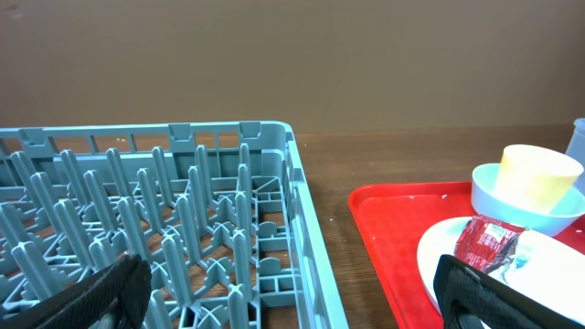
After spinning the image a full circle, would the cup lie left or right of centre?

right

If the image centre were the origin and the x-axis pointed right, would the bowl at pixel (x=547, y=223)'s x value be positive or negative?

positive

